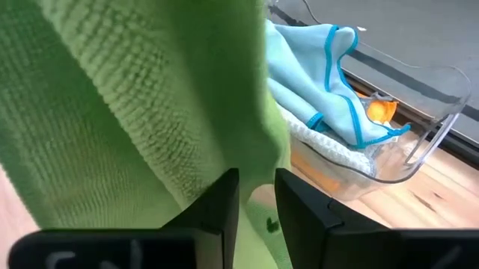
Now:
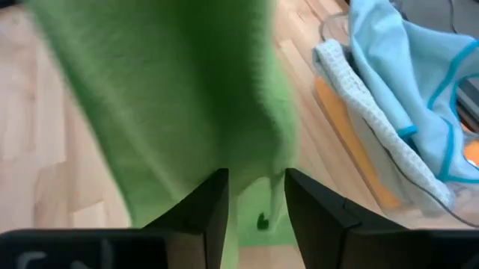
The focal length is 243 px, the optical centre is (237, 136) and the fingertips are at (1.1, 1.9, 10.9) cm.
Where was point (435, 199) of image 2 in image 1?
[359, 172]
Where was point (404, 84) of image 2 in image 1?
[297, 78]
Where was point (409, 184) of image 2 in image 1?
[335, 166]
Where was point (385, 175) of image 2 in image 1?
[315, 163]
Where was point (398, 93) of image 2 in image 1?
[295, 89]
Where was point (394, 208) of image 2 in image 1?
[337, 188]
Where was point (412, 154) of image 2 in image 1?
[326, 139]
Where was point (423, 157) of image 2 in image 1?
[340, 134]
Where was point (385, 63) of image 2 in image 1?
[275, 67]
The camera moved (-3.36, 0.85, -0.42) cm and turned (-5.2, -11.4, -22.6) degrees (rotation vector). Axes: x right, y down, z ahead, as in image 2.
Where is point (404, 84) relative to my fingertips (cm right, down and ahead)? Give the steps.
In image 1: (297, 78)
Lens distortion: small, but the parallax is too slight for a reliable depth
Estimated depth ≈ 27.0 cm
Right of the camera ≈ 18.8 cm
Down from the camera ≈ -5.9 cm
Offset = (right, down, depth) − fingertips = (18.8, -5.9, 27.0) − (1.1, 1.9, 10.9) = (17.7, -7.8, 16.1) cm
Would the fingertips close on that exact spot? no
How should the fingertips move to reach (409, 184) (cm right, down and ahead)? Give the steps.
In image 1: (335, 166)
Lens distortion: small
Without the rotation = (335, 166) rotated by (5.2, 11.4, 22.6) degrees = (376, 194)
Disparity in x = 376 − 409 = -33 px
Pixels from centre = 376 − 237 = 139 px
Depth = (focal length × move right − pixels from centre × move ahead) / disparity = (243 × (-3.36) − 139 × (-0.42)) / (-33) = (-816.48 − (-58.38)) / (-33) = -758.1 / (-33) = 23.0 cm
Right of the camera ≈ 16.5 cm
Down from the camera ≈ 4.6 cm
Offset = (right, down, depth) − fingertips = (16.5, 4.6, 23.0) − (1.1, 1.9, 10.9) = (15.4, 2.7, 12.1) cm
Would the fingertips close on that exact spot? no
